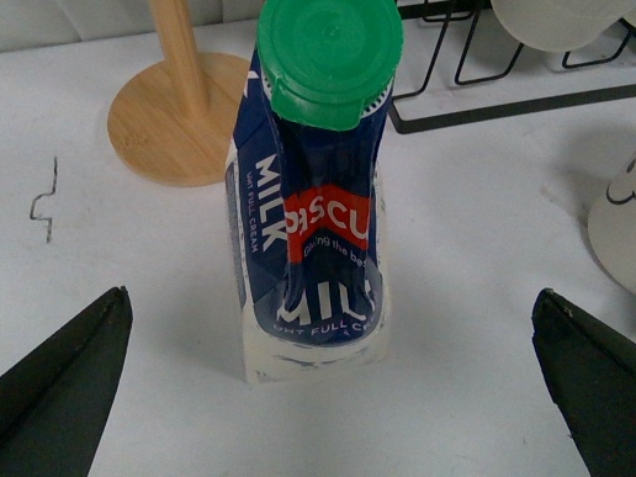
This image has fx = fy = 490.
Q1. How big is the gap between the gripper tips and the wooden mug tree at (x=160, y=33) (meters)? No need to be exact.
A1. 0.23

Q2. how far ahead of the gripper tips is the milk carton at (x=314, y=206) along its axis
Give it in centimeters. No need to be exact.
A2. 2

